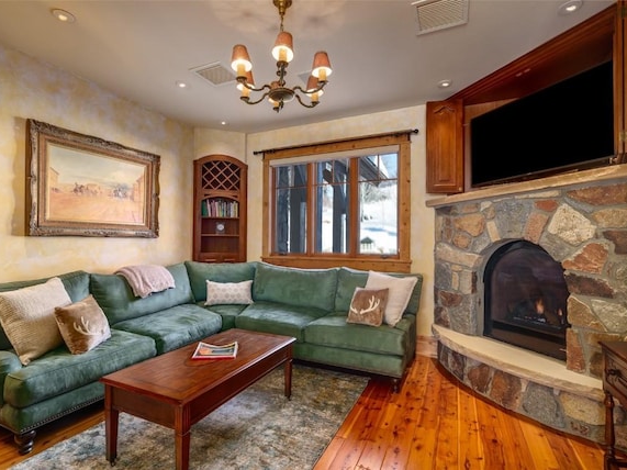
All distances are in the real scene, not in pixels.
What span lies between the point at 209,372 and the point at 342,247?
2.57 m

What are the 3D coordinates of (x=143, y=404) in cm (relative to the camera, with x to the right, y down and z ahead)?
(-89, 89, 168)

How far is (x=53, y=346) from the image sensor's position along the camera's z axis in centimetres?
222

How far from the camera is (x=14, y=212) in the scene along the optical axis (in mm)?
2676

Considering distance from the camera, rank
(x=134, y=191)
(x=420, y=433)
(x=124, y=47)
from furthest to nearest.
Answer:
(x=134, y=191)
(x=124, y=47)
(x=420, y=433)

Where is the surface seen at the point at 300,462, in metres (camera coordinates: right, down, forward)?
(-0.08, 1.28, 1.81)

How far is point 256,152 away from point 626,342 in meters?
4.17

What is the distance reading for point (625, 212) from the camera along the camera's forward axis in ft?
6.55

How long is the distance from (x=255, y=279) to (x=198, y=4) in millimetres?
2818

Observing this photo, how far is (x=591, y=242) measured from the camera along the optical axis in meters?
2.14

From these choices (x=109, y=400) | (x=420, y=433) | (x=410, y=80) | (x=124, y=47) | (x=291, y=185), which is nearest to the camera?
(x=109, y=400)

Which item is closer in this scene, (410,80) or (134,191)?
(410,80)

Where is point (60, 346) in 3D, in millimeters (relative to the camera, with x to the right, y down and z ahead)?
(-1812, 799, 2284)

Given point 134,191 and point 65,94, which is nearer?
point 65,94

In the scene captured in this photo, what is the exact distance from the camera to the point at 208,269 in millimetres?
4015

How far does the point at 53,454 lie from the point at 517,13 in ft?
13.0

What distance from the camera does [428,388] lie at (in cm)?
277

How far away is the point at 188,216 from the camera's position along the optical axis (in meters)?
4.47

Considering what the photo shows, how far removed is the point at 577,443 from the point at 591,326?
0.73m

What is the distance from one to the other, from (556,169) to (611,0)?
106 centimetres

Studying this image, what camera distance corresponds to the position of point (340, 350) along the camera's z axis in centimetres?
288

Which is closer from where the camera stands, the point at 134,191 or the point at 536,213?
the point at 536,213

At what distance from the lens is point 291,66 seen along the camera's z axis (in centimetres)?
282
